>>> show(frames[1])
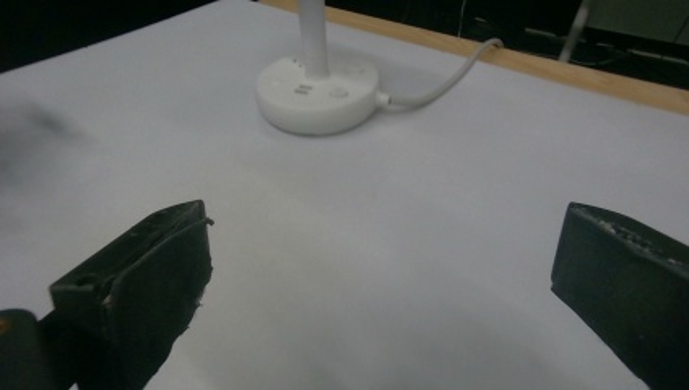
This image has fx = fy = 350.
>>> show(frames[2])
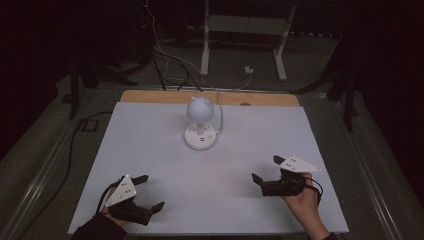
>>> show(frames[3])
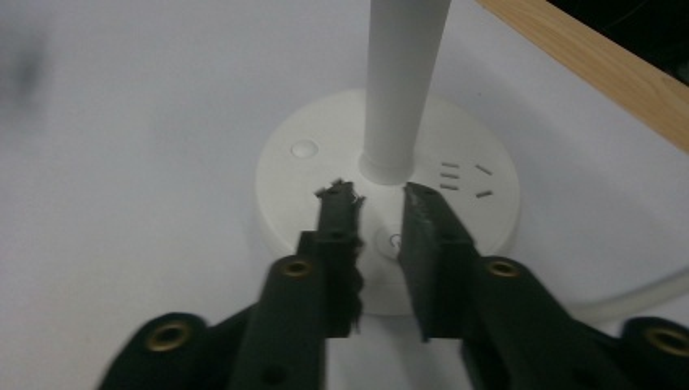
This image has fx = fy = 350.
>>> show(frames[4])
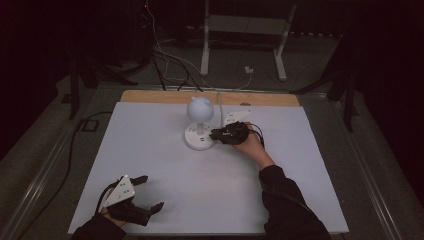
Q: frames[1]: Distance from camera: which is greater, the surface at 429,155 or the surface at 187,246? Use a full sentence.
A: Checking the surface at 429,155 against the surface at 187,246, the farther from the camera turns out to be the surface at 429,155.
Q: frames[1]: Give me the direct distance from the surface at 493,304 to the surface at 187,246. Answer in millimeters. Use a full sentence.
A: The surface at 493,304 and the surface at 187,246 sit about 175 mm from each other.
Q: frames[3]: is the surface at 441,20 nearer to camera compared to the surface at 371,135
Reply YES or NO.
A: YES
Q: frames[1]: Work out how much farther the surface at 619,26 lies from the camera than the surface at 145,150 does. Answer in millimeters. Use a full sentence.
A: The front-to-back separation from the surface at 145,150 back to the surface at 619,26 is 1119 mm.
